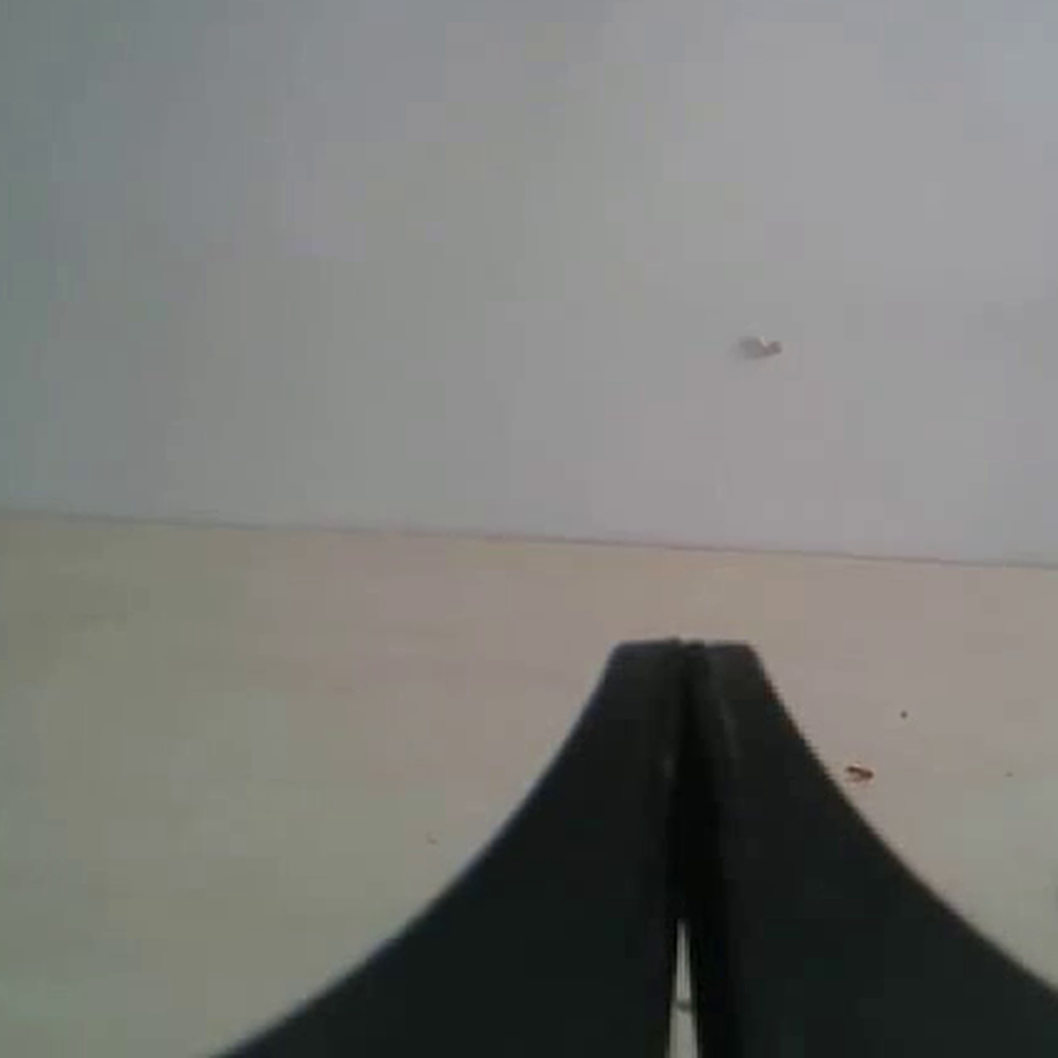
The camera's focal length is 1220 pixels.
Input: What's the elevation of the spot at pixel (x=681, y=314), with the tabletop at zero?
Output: Around 138 millimetres.
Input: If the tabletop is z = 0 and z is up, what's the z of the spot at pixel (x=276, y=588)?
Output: Around 0 millimetres.
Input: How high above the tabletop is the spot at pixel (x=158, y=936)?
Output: Around 0 millimetres.
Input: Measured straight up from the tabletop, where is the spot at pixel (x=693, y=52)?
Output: Around 273 millimetres.
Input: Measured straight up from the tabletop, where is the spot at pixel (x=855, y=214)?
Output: Around 199 millimetres.
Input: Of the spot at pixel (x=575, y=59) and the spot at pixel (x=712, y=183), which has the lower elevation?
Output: The spot at pixel (x=712, y=183).
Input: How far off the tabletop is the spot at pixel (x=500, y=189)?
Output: Around 197 millimetres.
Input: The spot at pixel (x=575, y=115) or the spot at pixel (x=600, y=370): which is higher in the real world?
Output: The spot at pixel (x=575, y=115).
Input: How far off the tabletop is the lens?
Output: Around 311 millimetres.
